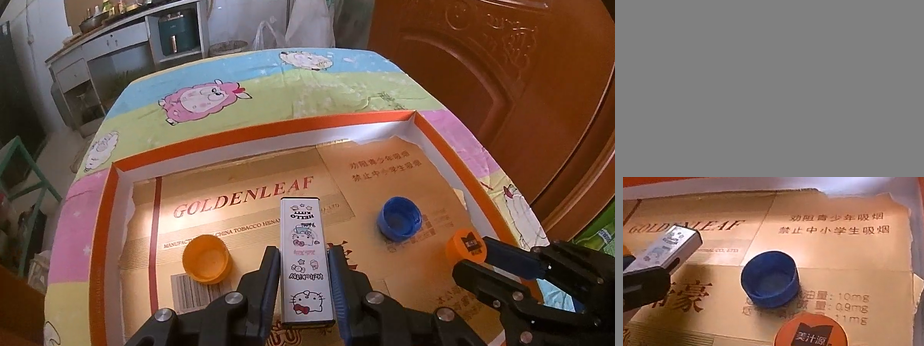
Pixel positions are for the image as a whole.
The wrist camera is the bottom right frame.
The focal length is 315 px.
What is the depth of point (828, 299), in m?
0.168
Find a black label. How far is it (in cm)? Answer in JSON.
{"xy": [810, 338], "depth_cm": 12.3}
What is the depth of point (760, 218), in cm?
22.5
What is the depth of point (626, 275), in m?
0.135
